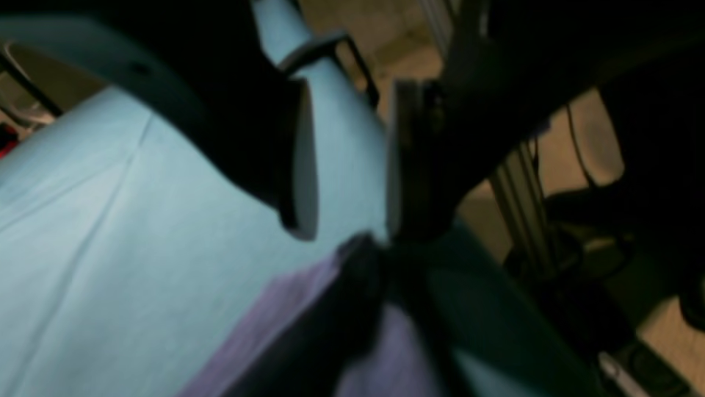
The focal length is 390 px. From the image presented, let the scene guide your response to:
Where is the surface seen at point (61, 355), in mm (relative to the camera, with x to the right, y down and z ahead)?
(-118, 63, 165)

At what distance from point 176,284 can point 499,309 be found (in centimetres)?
12.8

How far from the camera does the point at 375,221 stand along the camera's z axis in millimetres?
134

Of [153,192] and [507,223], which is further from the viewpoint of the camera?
[507,223]

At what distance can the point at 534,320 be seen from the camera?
0.296ft

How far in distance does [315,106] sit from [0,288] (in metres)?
0.226

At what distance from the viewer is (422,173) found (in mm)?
81

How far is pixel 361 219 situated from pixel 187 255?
0.087m

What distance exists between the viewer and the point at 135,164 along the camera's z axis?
31.3 centimetres

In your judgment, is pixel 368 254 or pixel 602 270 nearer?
pixel 368 254

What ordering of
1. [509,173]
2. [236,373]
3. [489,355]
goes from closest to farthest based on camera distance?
1. [489,355]
2. [236,373]
3. [509,173]

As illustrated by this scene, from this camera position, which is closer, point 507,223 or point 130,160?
point 130,160

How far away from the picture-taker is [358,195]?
0.149 m

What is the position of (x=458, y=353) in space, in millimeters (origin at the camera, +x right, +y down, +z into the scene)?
(24, 35, 90)

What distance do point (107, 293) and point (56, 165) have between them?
0.353 meters

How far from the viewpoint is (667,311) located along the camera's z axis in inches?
29.09

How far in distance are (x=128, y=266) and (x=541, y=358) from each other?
0.604ft

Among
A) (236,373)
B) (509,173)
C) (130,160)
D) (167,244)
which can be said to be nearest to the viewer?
(236,373)

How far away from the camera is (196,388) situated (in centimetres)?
11.8

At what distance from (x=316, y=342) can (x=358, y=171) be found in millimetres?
74

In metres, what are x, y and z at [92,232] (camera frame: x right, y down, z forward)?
(-0.159, 0.021, 0.247)

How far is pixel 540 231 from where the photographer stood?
2.456ft

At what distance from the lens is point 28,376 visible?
0.544 feet
